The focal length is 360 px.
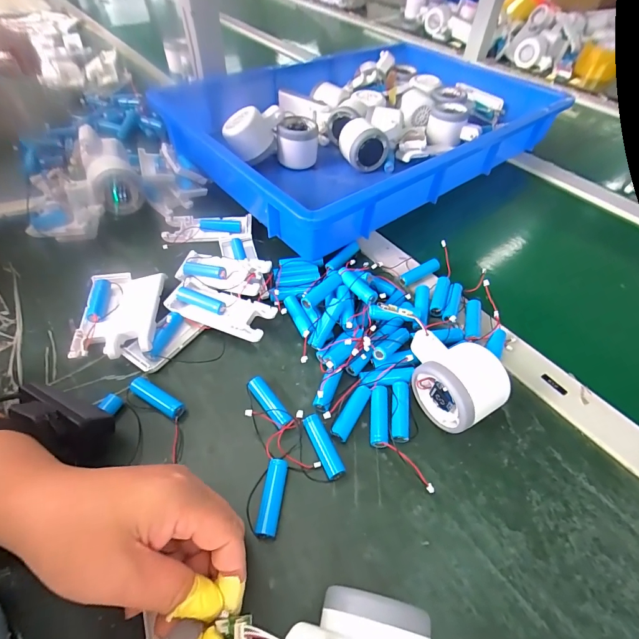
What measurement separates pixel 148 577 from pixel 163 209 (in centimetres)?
41.1

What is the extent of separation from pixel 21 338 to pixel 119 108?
468mm

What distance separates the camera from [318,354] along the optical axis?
1.106 feet

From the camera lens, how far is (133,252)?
44.3 centimetres

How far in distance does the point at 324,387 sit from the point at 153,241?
0.296m

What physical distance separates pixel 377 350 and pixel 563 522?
0.603 ft

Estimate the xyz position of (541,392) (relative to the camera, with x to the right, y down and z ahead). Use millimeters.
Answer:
(201, 66, 328)

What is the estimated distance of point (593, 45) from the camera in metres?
0.846

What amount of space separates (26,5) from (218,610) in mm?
1759

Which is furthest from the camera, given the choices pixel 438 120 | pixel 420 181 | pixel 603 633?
pixel 438 120

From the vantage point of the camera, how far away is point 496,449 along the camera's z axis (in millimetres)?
295

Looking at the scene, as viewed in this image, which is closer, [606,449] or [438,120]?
[606,449]

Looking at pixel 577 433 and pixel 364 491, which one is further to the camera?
pixel 577 433

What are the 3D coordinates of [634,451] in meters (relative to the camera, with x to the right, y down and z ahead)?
(0.253, 0.106, 0.291)

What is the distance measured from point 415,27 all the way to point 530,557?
128.6cm

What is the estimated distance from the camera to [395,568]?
0.804ft

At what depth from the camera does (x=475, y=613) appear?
23.1 cm

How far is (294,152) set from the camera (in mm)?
499

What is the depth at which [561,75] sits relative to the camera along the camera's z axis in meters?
0.827

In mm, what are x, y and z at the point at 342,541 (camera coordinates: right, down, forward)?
(16, 156, 254)

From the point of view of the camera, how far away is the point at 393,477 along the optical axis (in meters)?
0.280

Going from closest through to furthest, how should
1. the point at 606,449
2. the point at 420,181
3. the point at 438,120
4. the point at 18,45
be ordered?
the point at 606,449 < the point at 420,181 < the point at 438,120 < the point at 18,45

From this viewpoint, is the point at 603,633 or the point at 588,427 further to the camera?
the point at 588,427
